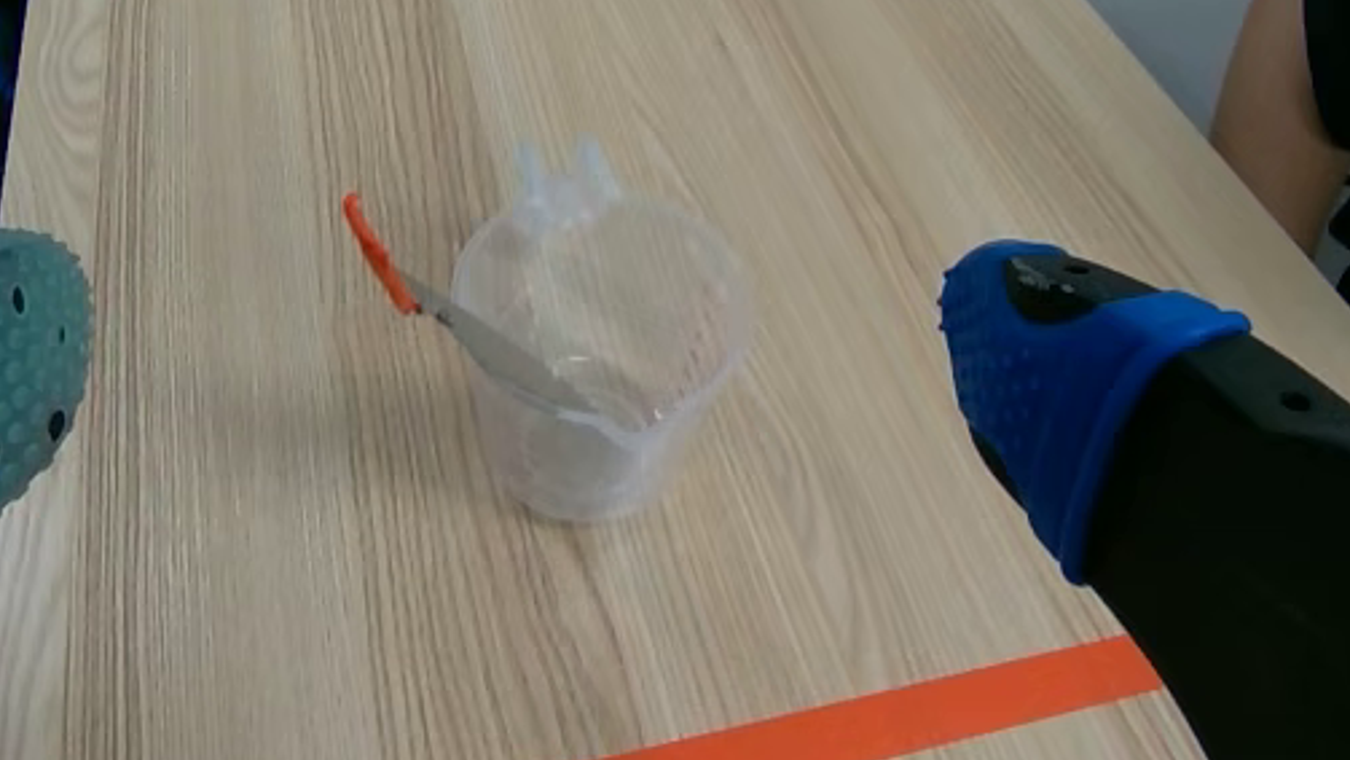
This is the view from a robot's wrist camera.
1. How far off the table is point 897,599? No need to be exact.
0cm
